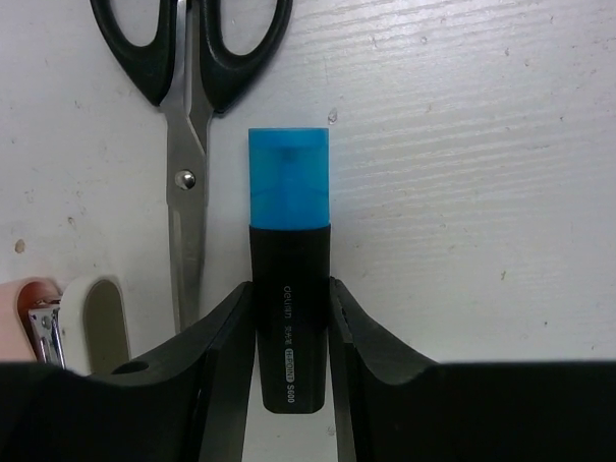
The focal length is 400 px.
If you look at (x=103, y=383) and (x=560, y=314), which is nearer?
(x=103, y=383)

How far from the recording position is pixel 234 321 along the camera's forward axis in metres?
0.103

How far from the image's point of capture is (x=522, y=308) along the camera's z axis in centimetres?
14.8

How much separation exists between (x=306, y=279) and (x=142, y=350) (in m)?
0.079

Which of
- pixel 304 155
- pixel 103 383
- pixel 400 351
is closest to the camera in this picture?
pixel 103 383

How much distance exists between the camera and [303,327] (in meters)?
0.135

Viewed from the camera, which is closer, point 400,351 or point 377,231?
point 400,351

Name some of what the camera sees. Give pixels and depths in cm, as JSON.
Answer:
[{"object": "black-handled scissors", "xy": [187, 123], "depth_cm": 13.6}, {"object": "blue-capped highlighter", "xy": [288, 184], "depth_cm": 12.3}]

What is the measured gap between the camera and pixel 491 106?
13.3 centimetres

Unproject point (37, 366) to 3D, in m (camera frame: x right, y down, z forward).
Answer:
(-0.023, 0.012, 0.034)

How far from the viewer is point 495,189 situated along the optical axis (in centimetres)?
13.9

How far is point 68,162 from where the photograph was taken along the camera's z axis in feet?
0.473

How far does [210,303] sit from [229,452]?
72mm

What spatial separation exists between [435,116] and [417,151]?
12mm

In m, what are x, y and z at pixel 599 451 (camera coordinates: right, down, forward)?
(0.021, 0.016, 0.029)

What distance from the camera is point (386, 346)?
8.4 cm

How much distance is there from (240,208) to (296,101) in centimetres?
4.2

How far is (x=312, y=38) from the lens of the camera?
0.430 ft
